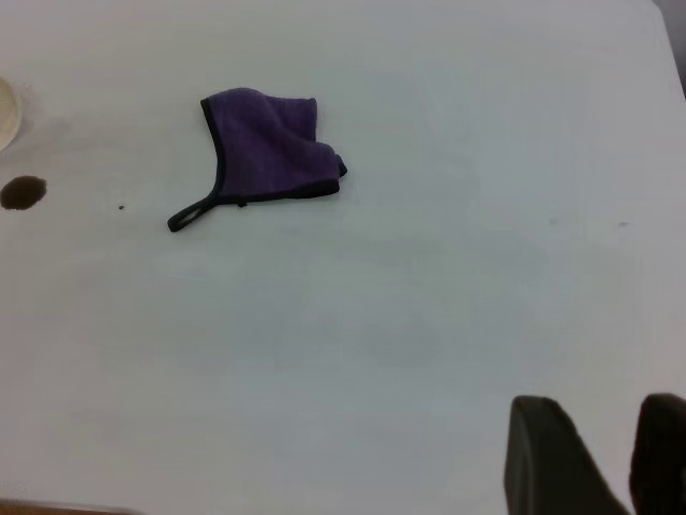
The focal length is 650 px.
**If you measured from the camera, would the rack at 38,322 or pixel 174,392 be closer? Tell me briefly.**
I don't see any rack in this image.

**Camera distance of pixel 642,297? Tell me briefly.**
527 millimetres.

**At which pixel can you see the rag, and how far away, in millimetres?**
267,145, 592 millimetres

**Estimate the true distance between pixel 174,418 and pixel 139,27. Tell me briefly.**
approx 420 millimetres

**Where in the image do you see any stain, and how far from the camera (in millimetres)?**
20,191, 568 millimetres

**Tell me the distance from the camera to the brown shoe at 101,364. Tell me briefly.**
No brown shoe in view, so I can't say.

